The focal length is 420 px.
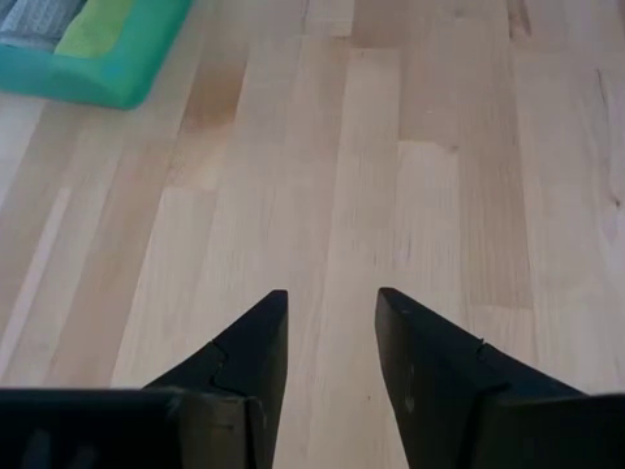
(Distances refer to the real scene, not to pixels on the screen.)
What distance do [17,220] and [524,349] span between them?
41.0 cm

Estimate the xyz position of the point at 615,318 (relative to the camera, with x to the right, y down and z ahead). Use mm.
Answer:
(203, 56, 289)

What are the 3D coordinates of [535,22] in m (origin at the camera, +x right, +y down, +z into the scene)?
(0.208, -0.197, 0.402)

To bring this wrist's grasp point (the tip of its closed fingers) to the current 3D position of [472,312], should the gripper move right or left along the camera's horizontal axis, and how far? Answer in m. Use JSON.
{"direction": "right", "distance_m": 0.105}

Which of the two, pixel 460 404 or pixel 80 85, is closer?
pixel 460 404

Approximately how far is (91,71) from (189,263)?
0.180 metres

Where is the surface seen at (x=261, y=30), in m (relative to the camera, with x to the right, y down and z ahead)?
(-0.052, -0.204, 0.421)

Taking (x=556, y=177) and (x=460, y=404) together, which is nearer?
(x=460, y=404)

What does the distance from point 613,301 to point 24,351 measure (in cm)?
42.4

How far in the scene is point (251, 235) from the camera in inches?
13.03

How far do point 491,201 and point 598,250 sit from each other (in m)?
0.079

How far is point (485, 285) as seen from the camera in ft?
0.995

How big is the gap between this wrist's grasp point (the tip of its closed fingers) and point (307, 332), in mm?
194

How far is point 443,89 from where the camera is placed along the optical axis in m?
0.377

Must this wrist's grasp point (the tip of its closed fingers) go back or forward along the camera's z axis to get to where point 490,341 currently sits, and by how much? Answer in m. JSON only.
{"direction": "forward", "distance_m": 0.178}

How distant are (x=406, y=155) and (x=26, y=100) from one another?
37.3 cm

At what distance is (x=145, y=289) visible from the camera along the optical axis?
12.51 inches

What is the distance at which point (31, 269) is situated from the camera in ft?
1.084

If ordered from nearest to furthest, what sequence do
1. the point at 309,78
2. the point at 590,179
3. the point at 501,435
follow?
the point at 501,435 < the point at 590,179 < the point at 309,78

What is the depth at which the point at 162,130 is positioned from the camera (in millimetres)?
379

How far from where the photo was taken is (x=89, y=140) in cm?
38.0

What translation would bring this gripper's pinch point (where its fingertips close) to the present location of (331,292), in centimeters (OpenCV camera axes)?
(0.8, 2.2, 19.9)

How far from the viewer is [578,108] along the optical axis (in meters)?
0.359

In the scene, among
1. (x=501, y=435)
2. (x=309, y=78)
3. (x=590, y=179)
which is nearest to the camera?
(x=501, y=435)

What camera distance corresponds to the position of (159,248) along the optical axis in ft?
1.087

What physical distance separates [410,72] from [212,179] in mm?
203

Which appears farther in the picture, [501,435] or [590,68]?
[590,68]
